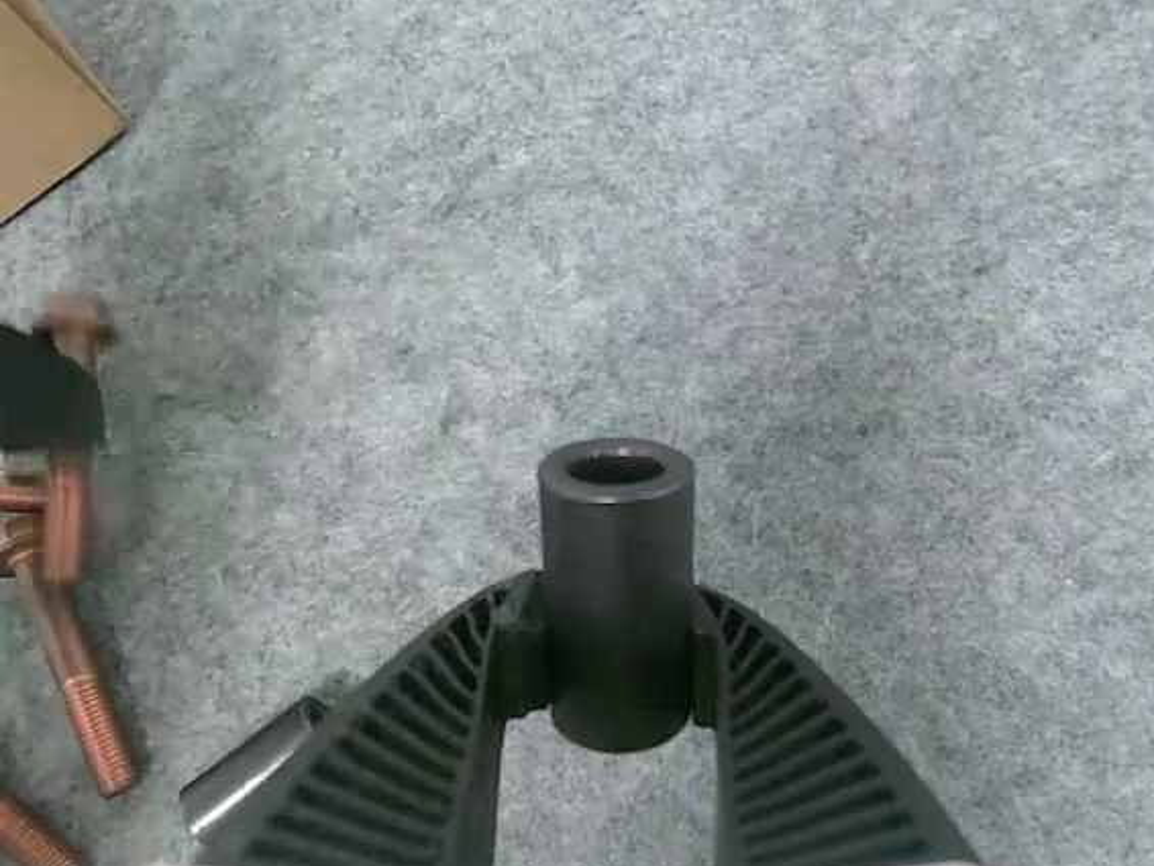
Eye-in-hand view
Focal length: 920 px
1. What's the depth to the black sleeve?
11.0 cm
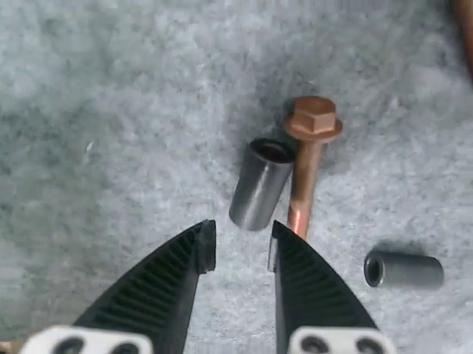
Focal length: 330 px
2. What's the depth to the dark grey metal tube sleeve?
12.5 cm
